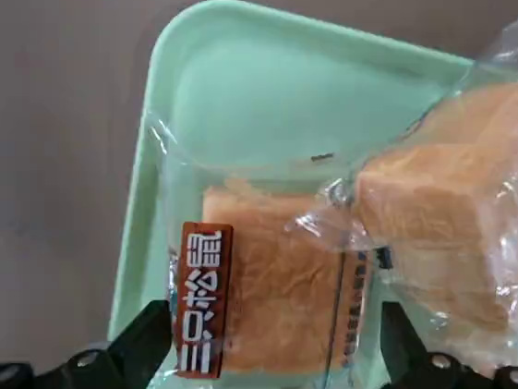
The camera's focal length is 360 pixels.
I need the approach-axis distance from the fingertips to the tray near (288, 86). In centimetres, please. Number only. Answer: 3.0
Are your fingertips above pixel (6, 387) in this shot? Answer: yes
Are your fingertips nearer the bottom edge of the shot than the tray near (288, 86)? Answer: yes
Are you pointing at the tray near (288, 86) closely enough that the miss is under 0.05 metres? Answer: no
